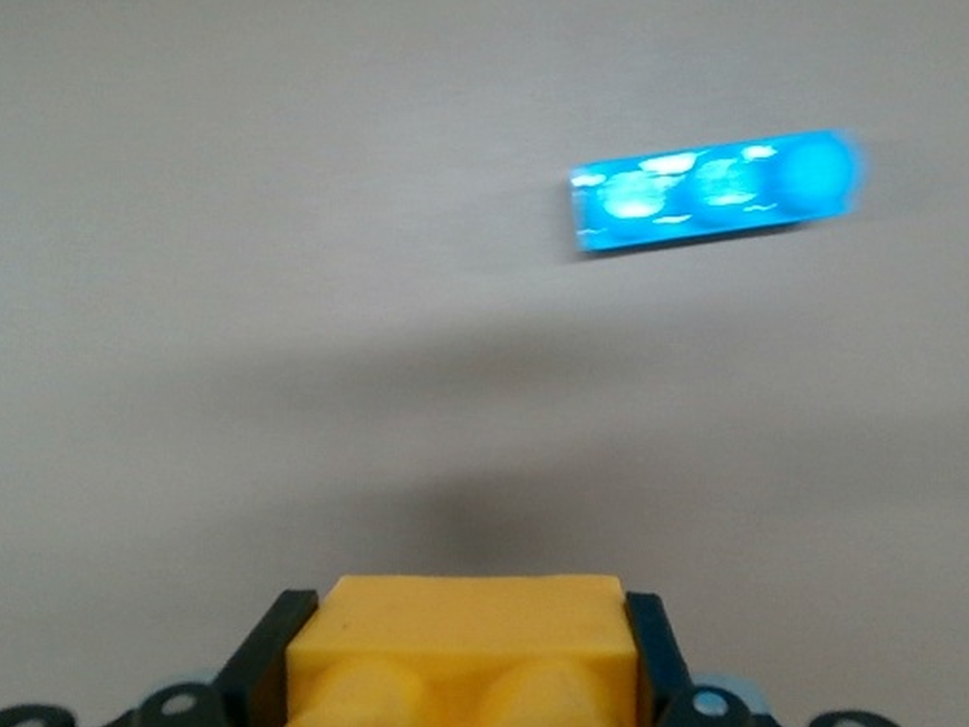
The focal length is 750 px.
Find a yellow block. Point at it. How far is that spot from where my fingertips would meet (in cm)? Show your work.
Where the fingertips would meet: at (469, 625), depth ≈ 16.4 cm
Yellow block: at (430, 685), depth ≈ 12.8 cm
Forward = object depth - fingertip depth = 12.8 - 16.4 = -3.6 cm
Right of the fingertips ≈ -0.4 cm
Down from the fingertips ≈ -0.3 cm
Distance = √(forward² + right² + down²) = √((-3.6)² + (-0.4)² + (-0.3)²) = 3.6 cm
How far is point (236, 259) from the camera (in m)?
0.305
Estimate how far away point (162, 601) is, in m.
0.319
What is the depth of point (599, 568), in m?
0.321
